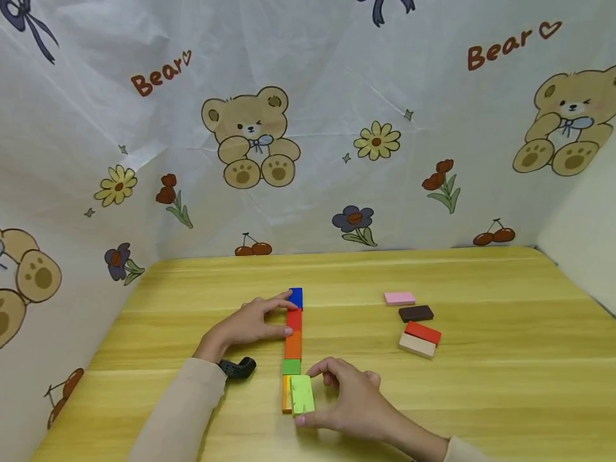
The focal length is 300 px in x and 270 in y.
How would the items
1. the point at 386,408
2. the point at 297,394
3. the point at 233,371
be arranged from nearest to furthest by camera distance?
the point at 386,408 → the point at 297,394 → the point at 233,371

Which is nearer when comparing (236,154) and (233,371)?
(233,371)

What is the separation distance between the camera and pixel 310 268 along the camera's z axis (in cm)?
74.4

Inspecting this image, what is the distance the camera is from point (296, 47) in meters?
0.502

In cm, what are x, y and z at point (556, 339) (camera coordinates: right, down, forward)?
(45.9, 22.1, 57.1)

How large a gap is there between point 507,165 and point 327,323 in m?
0.534

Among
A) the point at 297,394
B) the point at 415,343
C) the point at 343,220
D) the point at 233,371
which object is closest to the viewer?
the point at 297,394

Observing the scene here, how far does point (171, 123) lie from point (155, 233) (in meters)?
0.300

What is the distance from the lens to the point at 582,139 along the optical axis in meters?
0.603

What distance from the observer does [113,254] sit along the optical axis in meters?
0.612

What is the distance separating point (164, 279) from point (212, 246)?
5.63 inches

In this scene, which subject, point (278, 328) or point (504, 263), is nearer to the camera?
point (278, 328)

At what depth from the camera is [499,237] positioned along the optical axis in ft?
2.590

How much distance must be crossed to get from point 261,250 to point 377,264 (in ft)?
0.970

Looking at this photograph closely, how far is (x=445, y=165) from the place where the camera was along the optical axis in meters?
0.653

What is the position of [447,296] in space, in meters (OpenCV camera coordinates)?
(0.299, 0.156, 0.655)

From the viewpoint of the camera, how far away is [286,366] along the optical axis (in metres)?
0.516

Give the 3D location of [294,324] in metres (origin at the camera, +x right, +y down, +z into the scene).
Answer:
(-0.028, 0.206, 0.599)

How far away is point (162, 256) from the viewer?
0.779m

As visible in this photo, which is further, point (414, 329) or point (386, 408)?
point (414, 329)

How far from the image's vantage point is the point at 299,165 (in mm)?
652

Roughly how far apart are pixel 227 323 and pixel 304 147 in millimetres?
412

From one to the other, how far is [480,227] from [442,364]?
41.4cm
